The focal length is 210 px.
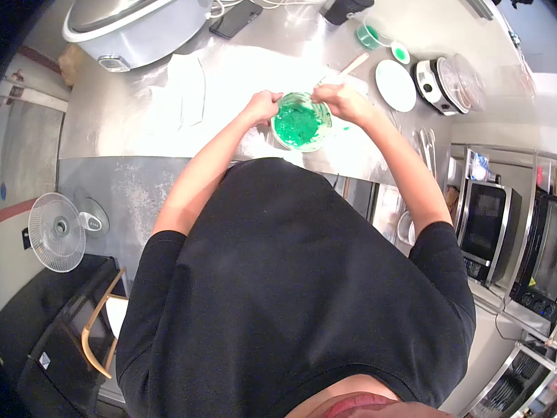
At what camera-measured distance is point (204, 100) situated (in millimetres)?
471

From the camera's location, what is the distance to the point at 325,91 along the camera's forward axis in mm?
322

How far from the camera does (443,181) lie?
2.668 ft

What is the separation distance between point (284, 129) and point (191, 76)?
0.950 ft

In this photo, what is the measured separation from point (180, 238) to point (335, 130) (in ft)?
1.66

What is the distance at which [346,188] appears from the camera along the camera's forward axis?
3.746 feet

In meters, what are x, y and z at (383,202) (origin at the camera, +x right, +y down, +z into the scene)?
(0.683, -0.047, 1.276)

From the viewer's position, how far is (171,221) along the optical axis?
0.879 feet

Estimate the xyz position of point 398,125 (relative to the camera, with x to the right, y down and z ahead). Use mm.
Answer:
(415, -303, 630)

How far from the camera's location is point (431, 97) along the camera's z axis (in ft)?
2.01

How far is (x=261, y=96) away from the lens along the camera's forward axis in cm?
38.5

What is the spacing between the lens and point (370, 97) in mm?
597

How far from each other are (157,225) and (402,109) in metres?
0.79

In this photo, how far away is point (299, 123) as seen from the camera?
52.5cm

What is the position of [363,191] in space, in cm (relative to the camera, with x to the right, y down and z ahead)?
(65.3, -13.9, 155.9)
